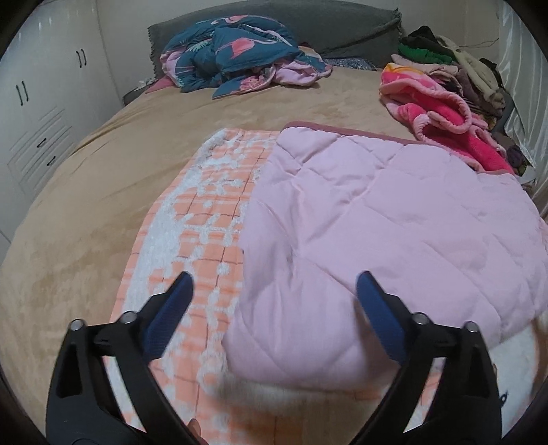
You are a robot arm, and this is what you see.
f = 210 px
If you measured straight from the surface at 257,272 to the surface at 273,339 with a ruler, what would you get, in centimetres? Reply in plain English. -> Looks like 4.6 cm.
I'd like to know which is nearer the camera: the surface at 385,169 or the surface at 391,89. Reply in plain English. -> The surface at 385,169, I think.
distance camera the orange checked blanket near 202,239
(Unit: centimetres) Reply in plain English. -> Close to 27.8 cm.
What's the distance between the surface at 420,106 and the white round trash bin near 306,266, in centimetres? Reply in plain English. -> This photo doesn't show any white round trash bin.
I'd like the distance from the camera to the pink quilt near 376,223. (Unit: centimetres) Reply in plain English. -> Looks like 16.5 cm.
